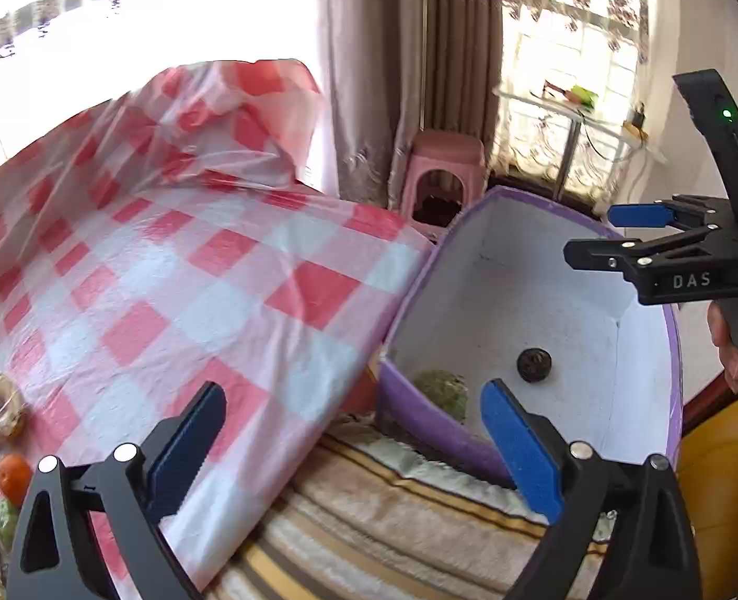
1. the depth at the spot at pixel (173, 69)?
28.9 cm.
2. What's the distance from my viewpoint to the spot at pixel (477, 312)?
37.5 cm.
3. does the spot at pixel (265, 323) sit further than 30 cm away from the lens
Nope.
